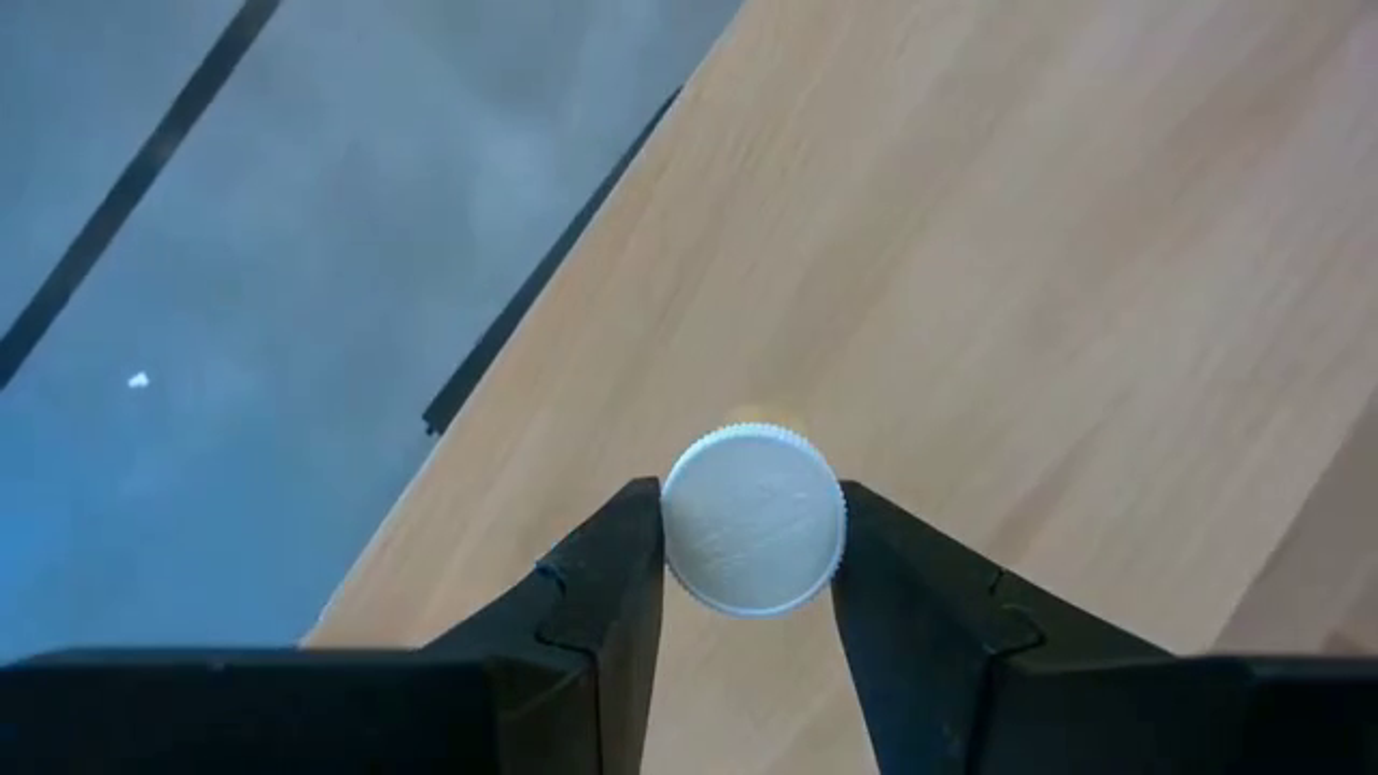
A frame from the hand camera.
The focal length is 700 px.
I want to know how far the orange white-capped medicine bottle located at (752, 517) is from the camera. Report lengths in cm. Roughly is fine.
~10 centimetres
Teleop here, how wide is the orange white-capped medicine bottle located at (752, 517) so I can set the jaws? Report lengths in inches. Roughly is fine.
~1 inch
